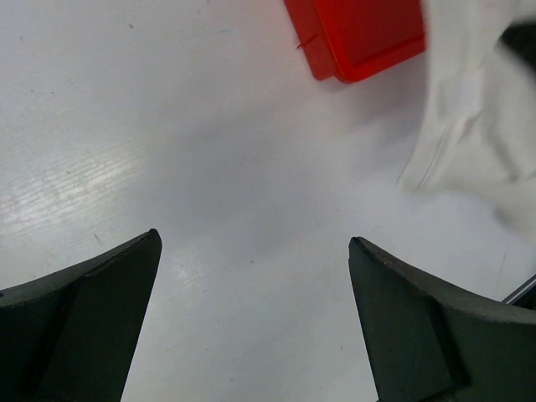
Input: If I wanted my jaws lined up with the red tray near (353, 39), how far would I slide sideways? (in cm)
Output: 10.7 cm right
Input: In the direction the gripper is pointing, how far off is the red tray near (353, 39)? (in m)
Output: roughly 0.326 m
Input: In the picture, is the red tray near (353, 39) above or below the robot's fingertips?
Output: above
